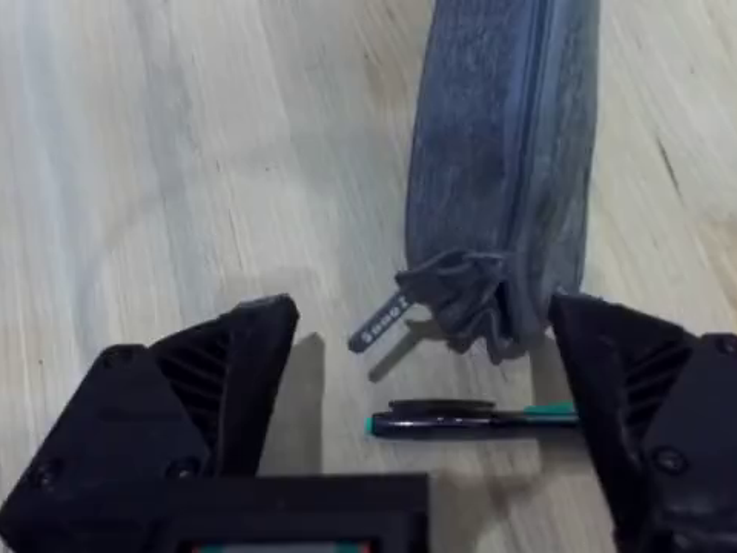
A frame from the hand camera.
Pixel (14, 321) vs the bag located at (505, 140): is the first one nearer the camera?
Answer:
No.
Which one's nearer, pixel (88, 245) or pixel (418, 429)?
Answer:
Pixel (418, 429).
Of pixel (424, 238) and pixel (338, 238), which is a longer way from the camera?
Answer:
Pixel (338, 238) is farther.
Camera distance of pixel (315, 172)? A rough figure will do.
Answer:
28 centimetres, roughly.
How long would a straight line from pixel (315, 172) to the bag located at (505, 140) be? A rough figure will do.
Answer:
About 12 centimetres apart.
